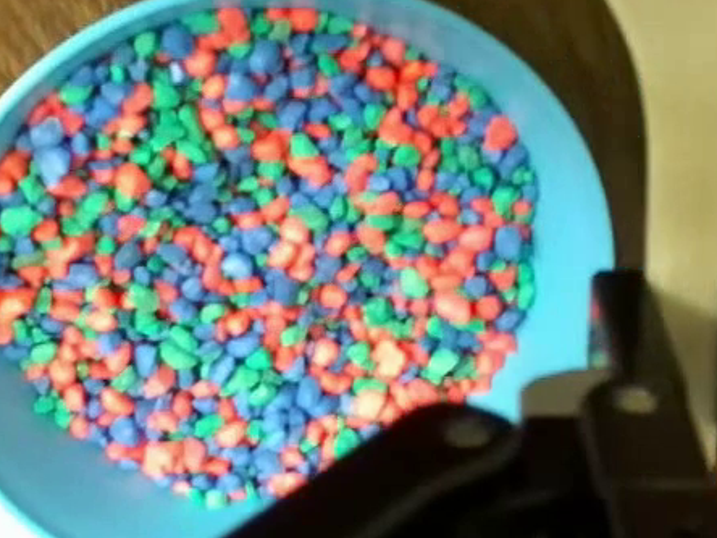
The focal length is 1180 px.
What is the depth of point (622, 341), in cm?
14.7
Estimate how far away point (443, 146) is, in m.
0.323
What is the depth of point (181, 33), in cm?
28.3
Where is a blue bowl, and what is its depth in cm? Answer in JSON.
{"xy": [109, 516], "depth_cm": 32.4}
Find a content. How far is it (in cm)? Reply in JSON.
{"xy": [259, 201], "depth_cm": 32.8}
